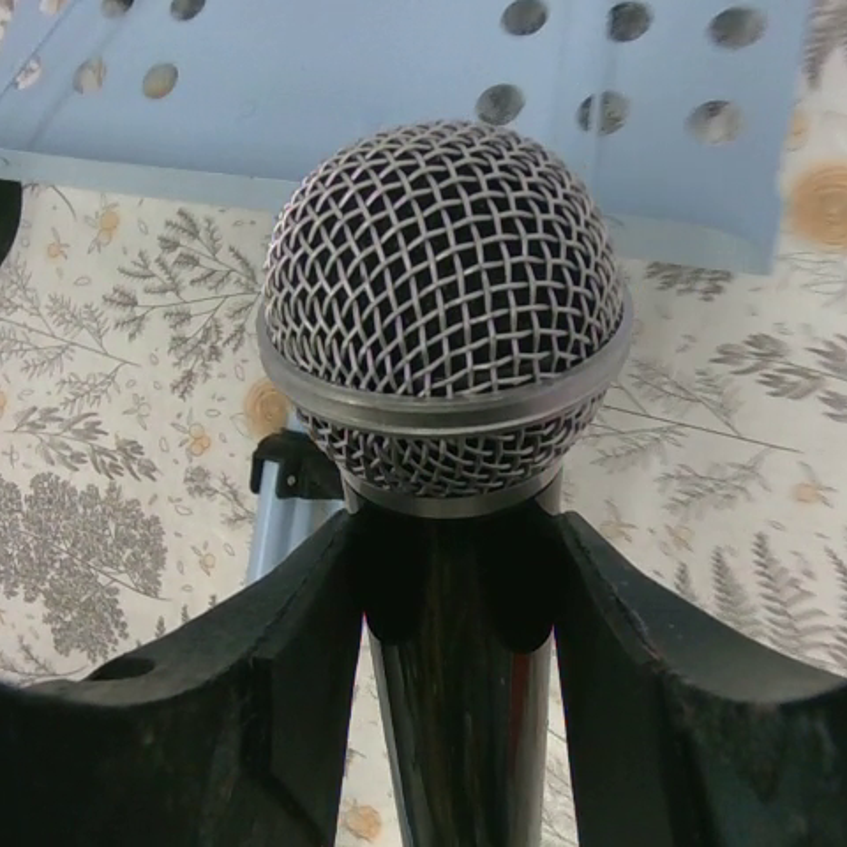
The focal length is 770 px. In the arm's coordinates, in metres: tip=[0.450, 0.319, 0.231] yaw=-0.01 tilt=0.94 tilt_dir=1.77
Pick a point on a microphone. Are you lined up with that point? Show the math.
Microphone: at (447, 313)
Where the gripper would land if lowered straight down: (458, 526)
Gap right in the image ≈ 0.014 m
Gap up in the image ≈ 0.032 m
Image right, in the arm's axes = (cos(yaw), sin(yaw)) = (cos(-0.01), sin(-0.01)) = (1.000, -0.010)
Image up, in the arm's axes = (-sin(yaw), cos(yaw)) = (0.010, 1.000)
Move = gap right × image right + gap up × image up = 0.014 × (1.000, -0.010) + 0.032 × (0.010, 1.000) = (0.014, 0.032) m
Target = tip + move = (0.450, 0.319) + (0.014, 0.032) = (0.464, 0.351) m
Length of the move = √(0.014² + 0.032²) = 0.035 m
Lined up (within 0.02 m)? 0.035 ≥ 0.02, so no
